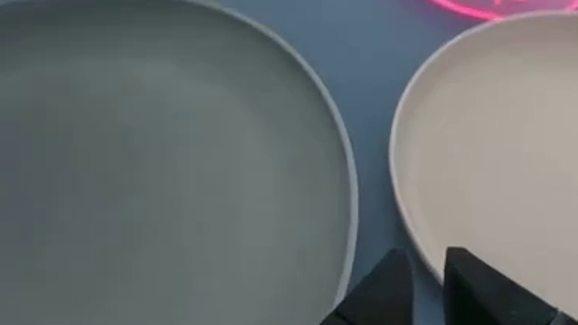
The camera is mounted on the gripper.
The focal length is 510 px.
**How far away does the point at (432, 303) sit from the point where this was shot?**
18.1cm

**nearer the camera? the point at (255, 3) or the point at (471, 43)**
The point at (471, 43)

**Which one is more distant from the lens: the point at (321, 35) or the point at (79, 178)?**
The point at (321, 35)

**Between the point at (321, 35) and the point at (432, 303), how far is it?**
15.7cm

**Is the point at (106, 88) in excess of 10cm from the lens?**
Yes

